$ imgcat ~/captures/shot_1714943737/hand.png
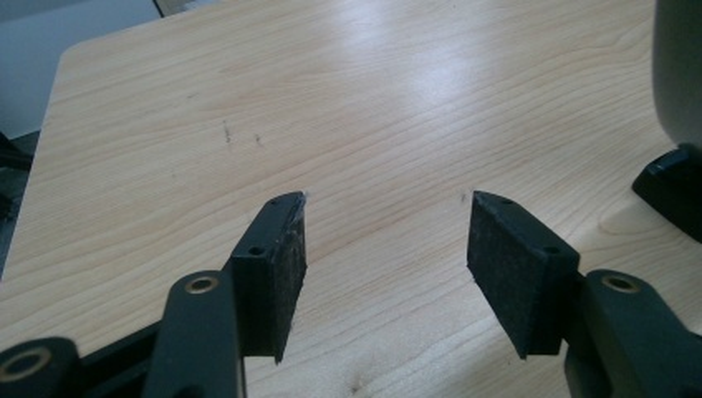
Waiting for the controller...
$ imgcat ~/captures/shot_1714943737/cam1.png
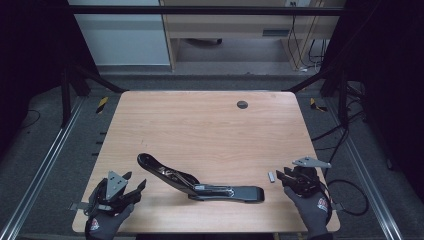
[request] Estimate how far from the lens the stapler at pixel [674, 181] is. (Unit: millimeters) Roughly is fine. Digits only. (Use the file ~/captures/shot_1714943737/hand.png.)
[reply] 177
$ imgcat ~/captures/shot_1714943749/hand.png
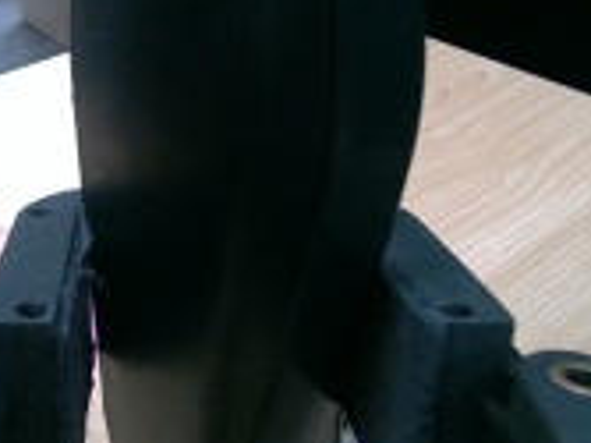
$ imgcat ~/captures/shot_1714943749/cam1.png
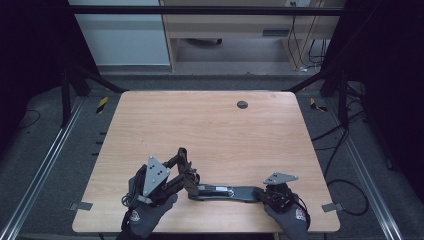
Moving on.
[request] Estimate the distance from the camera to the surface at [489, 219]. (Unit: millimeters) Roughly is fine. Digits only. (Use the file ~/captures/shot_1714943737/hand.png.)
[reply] 93
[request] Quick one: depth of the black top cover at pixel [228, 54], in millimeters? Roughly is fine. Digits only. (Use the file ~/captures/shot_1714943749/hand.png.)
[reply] 72
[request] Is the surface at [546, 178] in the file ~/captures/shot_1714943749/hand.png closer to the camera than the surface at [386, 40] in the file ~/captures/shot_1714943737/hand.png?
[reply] No
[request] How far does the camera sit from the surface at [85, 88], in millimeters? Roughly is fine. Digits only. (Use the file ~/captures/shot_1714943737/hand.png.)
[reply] 351
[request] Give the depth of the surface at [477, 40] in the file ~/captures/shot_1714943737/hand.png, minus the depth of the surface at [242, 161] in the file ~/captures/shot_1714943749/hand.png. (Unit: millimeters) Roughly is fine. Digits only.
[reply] 242
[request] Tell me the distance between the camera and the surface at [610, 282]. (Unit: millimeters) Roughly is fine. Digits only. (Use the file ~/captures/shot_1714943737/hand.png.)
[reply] 68
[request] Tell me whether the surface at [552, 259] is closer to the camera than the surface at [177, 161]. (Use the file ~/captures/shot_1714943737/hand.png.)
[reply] Yes
